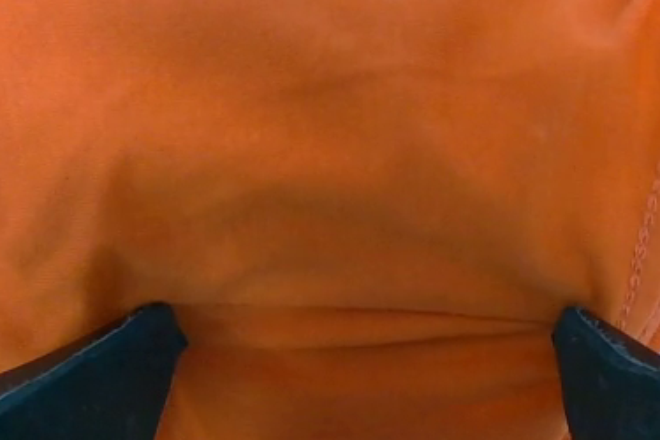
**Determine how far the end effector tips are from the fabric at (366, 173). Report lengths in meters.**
0.034 m

